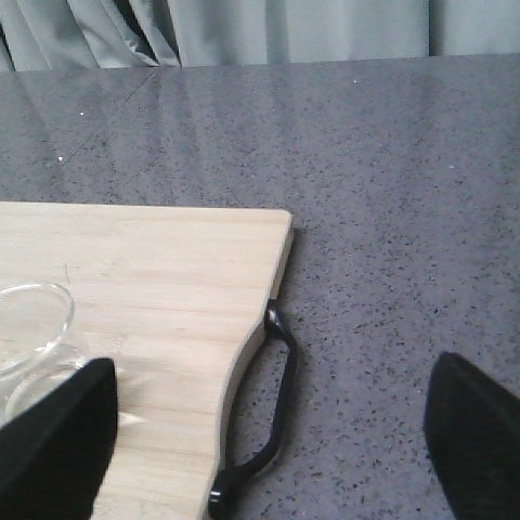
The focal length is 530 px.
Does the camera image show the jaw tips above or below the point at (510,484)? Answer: The jaw tips appear above the point at (510,484) in the camera image.
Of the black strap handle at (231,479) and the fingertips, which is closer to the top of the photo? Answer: The fingertips are closer to the top edge than the black strap handle at (231,479).
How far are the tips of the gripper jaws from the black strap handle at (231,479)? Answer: The gap is 4.3 inches.
